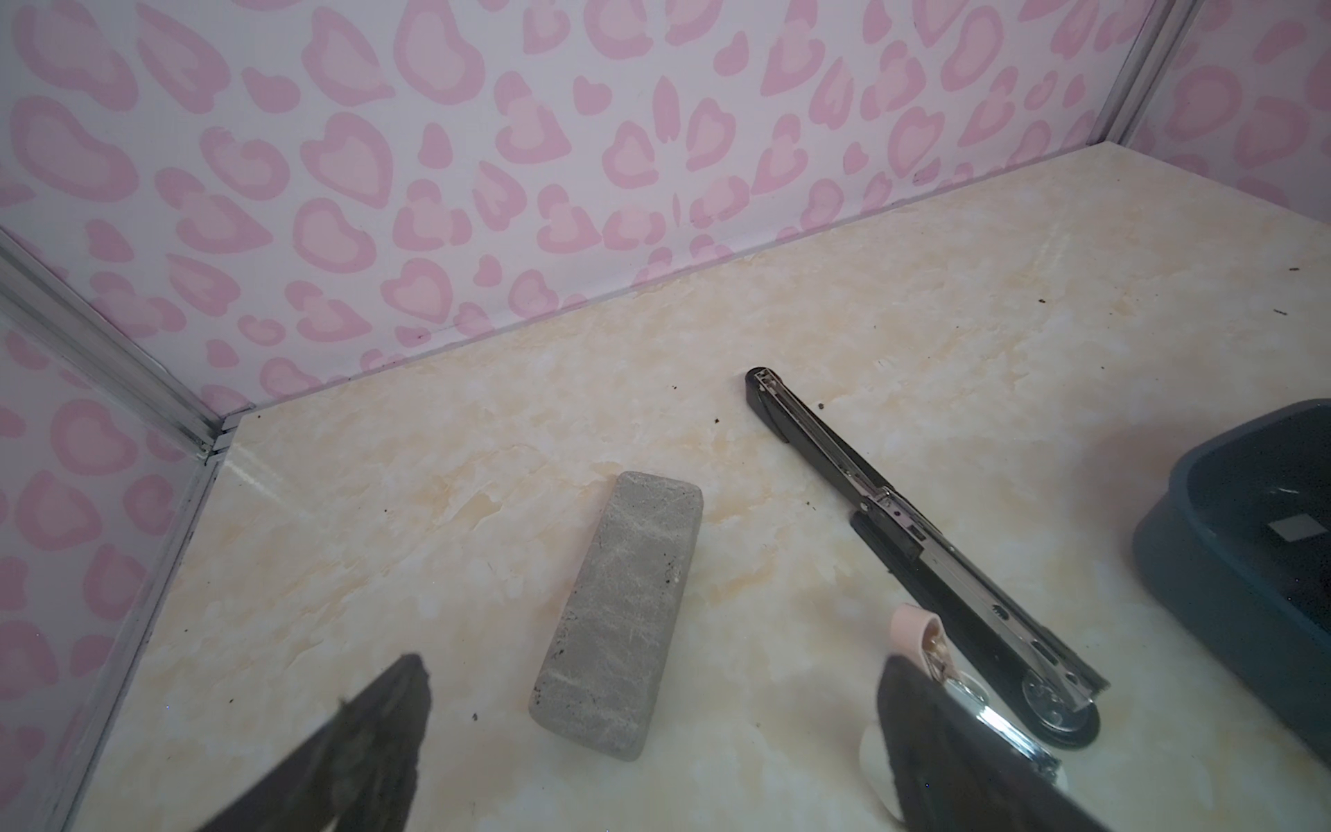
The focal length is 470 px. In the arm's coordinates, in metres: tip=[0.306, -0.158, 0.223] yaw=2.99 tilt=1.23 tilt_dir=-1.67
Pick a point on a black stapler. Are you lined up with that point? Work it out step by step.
Black stapler: pixel (929, 548)
Spot straight below the gripper: (699, 808)
Offset right in the picture ~ 0.154 m
Offset up in the picture ~ 0.113 m
Picture right, in the arm's axes = (cos(yaw), sin(yaw)) = (cos(2.99), sin(2.99)) = (-0.989, 0.151)
Picture up, in the arm's axes = (-sin(yaw), cos(yaw)) = (-0.151, -0.989)
Move = offset right * picture right + offset up * picture up = 0.154 * (-0.989, 0.151) + 0.113 * (-0.151, -0.989) = (-0.169, -0.089) m
Target = tip + move = (0.306, -0.158) + (-0.169, -0.089) = (0.137, -0.247) m
Distance to move = sqrt((-0.169)**2 + (-0.089)**2) = 0.191 m
Lined up (within 0.02 m)? 0.191 >= 0.02, so no
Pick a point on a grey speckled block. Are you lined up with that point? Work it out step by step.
Grey speckled block: pixel (619, 612)
Spot straight below the gripper: (699, 808)
Offset right in the picture ~ -0.041 m
Offset up in the picture ~ 0.087 m
Picture right, in the arm's axes = (cos(yaw), sin(yaw)) = (cos(2.99), sin(2.99)) = (-0.989, 0.151)
Picture up, in the arm's axes = (-sin(yaw), cos(yaw)) = (-0.151, -0.989)
Move = offset right * picture right + offset up * picture up = -0.041 * (-0.989, 0.151) + 0.087 * (-0.151, -0.989) = (0.027, -0.092) m
Target = tip + move = (0.306, -0.158) + (0.027, -0.092) = (0.333, -0.250) m
Distance to move = sqrt(0.027**2 + (-0.092)**2) = 0.096 m
Lined up (within 0.02 m)? 0.096 >= 0.02, so no
